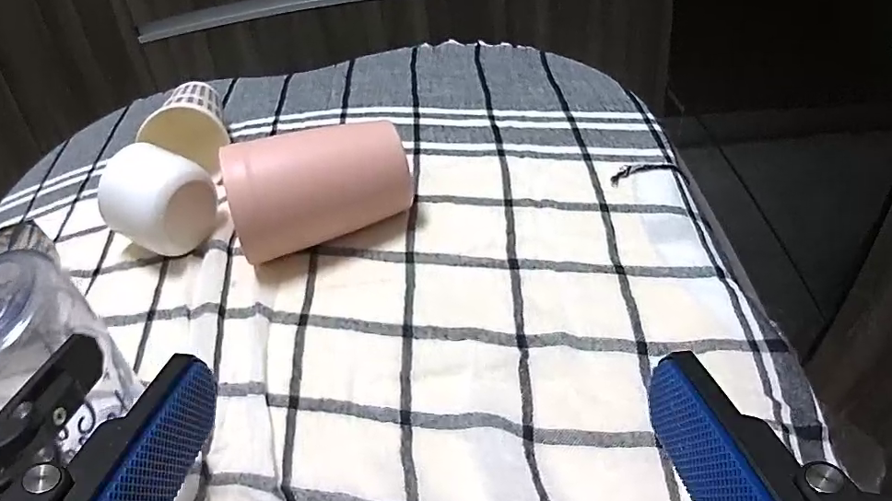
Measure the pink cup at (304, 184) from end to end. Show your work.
Physical size ~ 10.2 cm
Endpoints: (229, 209), (404, 152)
Size in pixels = sqrt((404 - 229)**2 + (209 - 152)**2) = 184 px
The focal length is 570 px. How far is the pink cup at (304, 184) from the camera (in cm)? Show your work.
Distance = focal length * physical size / size in pixels = 570 * 10.2 / 184 = 31.6 cm
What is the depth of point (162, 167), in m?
0.33
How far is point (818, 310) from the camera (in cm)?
55.1
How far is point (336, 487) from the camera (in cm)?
21.9
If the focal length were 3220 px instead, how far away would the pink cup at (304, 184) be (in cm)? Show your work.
Distance = focal length * physical size / size in pixels = 3220 * 10.2 / 184 = 178.5 cm
